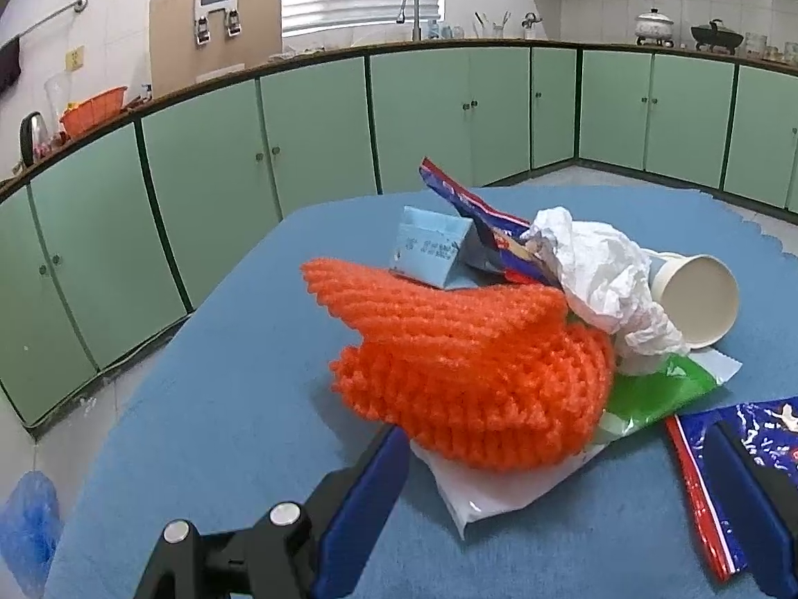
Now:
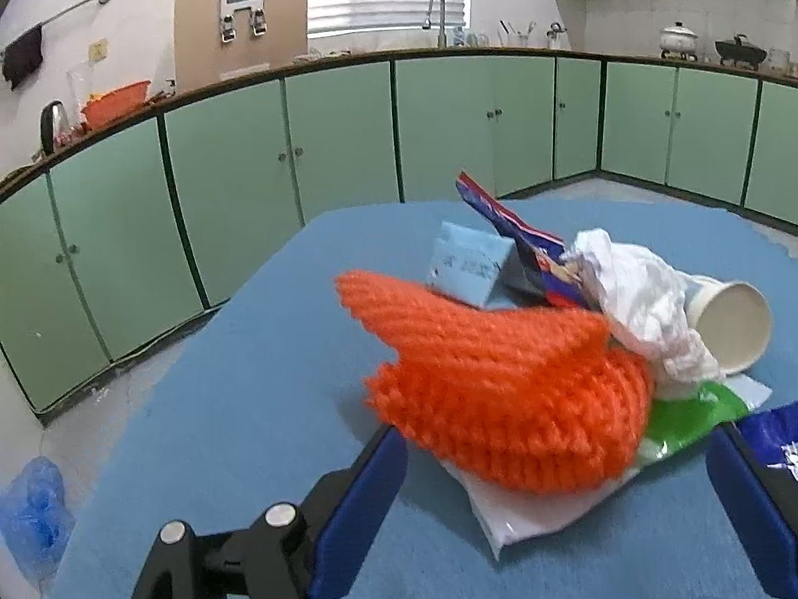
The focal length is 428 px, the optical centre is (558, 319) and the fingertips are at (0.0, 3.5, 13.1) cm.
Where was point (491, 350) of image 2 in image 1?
[445, 326]
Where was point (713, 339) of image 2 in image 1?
[678, 314]
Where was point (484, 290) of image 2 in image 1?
[443, 270]
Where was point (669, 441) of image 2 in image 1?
[635, 417]
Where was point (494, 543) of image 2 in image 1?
[458, 521]
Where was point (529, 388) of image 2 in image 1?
[483, 362]
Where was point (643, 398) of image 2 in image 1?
[603, 371]
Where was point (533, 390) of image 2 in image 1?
[488, 365]
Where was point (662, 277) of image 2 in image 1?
[625, 253]
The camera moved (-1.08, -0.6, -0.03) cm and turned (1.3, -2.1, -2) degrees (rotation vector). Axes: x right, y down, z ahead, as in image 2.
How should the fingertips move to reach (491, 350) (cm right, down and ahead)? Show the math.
In image 1: (445, 326)
Lens distortion: small
With the camera's turn undone = (445, 326) rotated by (-1.3, 2.1, 2) degrees = (461, 332)
Parallax in x = 461 - 491 = -30 px
Pixels from centre = 461 - 558 = -97 px
Depth = (focal length · move right - pixels from centre · move ahead) / parallax = (428 · (-1.08) - (-97) · (-0.03)) / (-30) = (-462.24 - 2.91) / (-30) = -465.15 / (-30) = 15.5 cm
Right of the camera = (x - centre x) · depth / focal length = (491 - 558) · 15.5 / 428 = -2.4 cm
Down from the camera = (y - centre y) · depth / focal length = (350 - 319) · 15.5 / 428 = 1.1 cm
Offset = (right, down, depth) - fingertips = (-2.4, 1.1, 15.5) - (0.0, 3.5, 13.1) = (-2.4, -2.4, 2.4) cm
Would the fingertips close on that exact spot? no
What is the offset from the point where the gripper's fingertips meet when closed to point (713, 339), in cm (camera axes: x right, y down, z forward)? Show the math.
In image 1: (678, 314)
Lens distortion: too large to triangulate
Depth by eye ≈ 22.0 cm
Right of the camera ≈ 8.4 cm
Down from the camera ≈ 1.1 cm
Offset = (right, down, depth) - fingertips = (8.4, 1.1, 22.0) - (0.0, 3.5, 13.1) = (8.4, -2.4, 8.9) cm
Would the fingertips close on that exact spot? no
